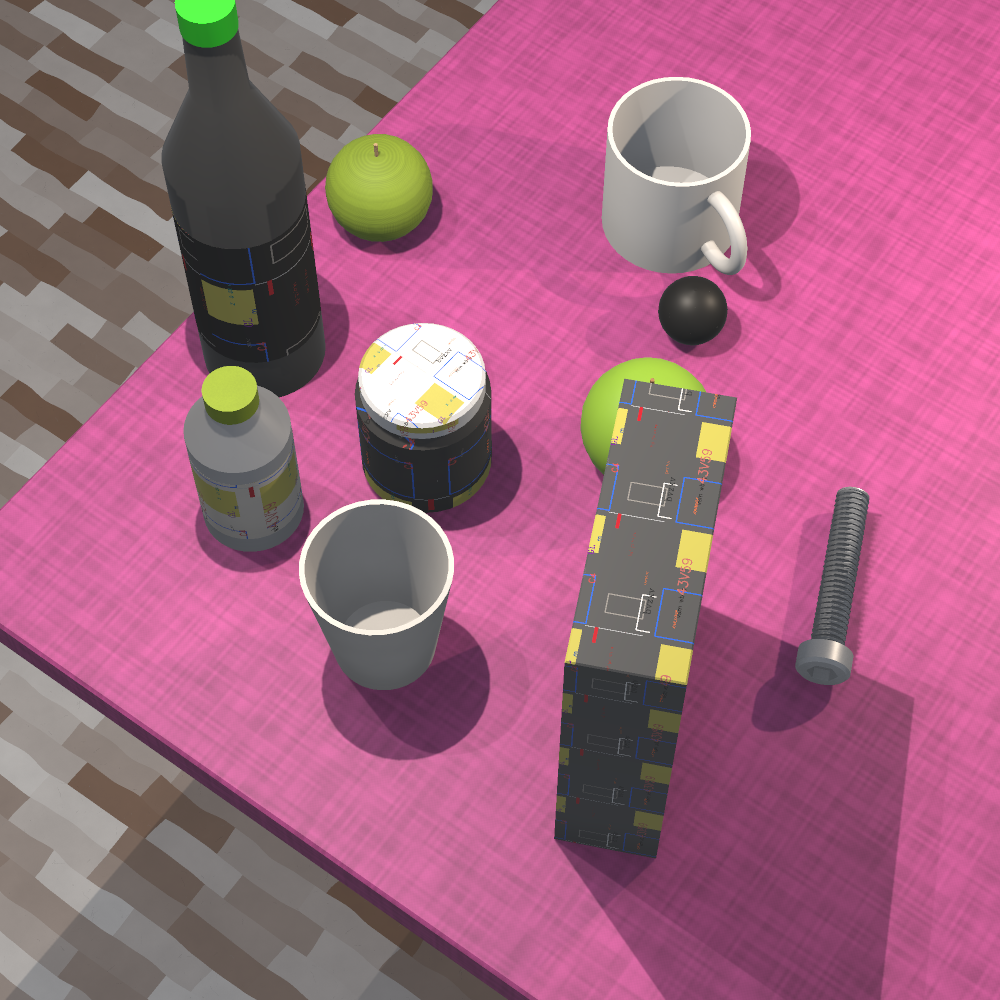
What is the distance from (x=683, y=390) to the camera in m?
1.004

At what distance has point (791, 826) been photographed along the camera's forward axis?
3.669 feet

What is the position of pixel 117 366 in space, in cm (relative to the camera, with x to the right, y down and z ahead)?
(-41.4, -14.5, 222.2)

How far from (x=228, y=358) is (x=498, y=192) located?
231 mm

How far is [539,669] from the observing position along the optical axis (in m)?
1.167

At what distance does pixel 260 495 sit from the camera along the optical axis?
1156 millimetres

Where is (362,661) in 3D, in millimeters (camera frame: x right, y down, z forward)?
(-75, 88, 1118)

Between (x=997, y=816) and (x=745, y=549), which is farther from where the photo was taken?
(x=745, y=549)

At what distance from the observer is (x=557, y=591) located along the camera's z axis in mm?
1193

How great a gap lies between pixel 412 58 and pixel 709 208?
126.1cm

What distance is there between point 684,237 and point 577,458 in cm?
16.0

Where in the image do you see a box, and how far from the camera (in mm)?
(639, 615), 941 mm

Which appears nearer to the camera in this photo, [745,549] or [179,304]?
[745,549]

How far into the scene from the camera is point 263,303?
1179mm

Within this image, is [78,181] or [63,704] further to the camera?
[78,181]

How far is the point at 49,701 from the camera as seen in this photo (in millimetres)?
2017

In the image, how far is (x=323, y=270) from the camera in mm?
1313

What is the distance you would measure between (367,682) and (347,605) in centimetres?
4.9

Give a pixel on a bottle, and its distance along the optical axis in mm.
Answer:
(241, 211), 1106 mm
